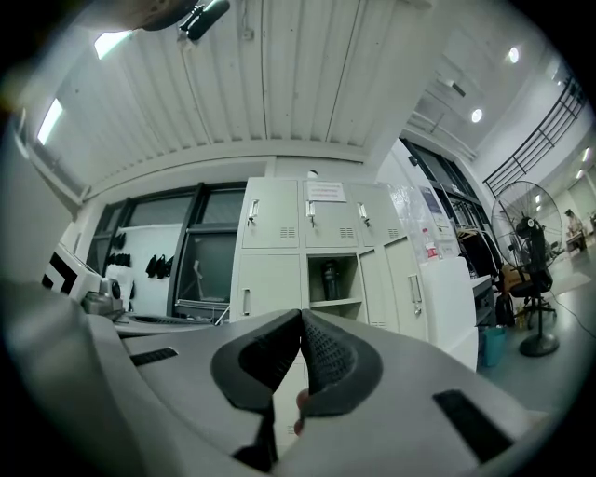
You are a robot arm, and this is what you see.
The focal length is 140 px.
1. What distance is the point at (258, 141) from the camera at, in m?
Approximately 1.53 m.
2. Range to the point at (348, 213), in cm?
75 cm.
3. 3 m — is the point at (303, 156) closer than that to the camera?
Yes
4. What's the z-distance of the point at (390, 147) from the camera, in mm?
The depth is 1398 mm.
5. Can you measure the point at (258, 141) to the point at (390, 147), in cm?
Approximately 167 cm.
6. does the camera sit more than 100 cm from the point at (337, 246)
No
